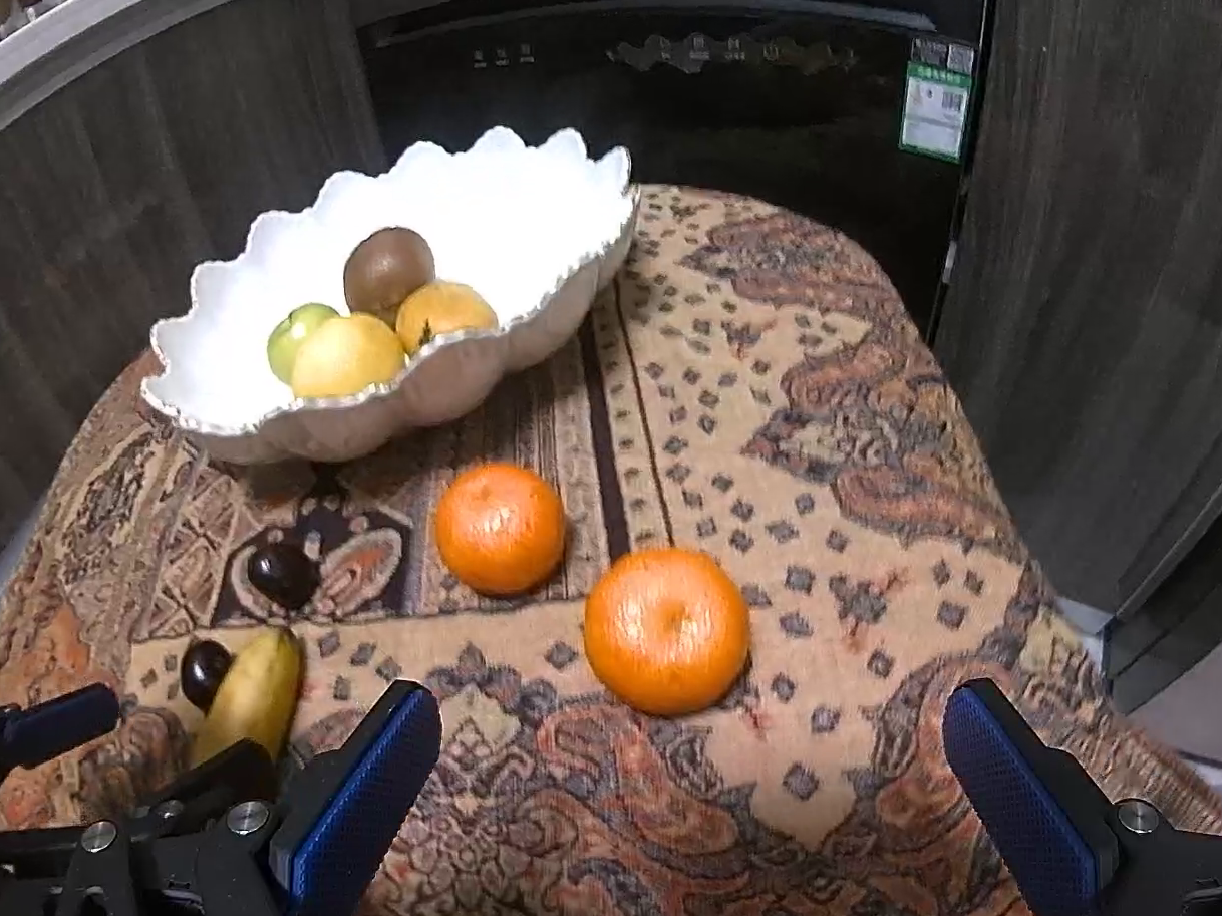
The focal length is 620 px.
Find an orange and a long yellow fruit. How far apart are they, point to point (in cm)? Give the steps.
Orange: pixel (667, 621), depth ≈ 16.3 cm
Long yellow fruit: pixel (255, 702), depth ≈ 16.3 cm
Gap in the image plane ≈ 14.4 cm
Depth gap = 16.3 - 16.3 = 0.0 cm
Straight-line distance = sqrt(gap in the image plane^2 + depth gap^2) = sqrt(14.4^2 + 0.0^2) = 14.4 cm
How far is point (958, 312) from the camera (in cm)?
45.0
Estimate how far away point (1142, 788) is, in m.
0.158
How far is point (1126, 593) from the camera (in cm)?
57.5
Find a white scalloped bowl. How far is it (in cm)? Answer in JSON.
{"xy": [533, 228], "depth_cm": 34.4}
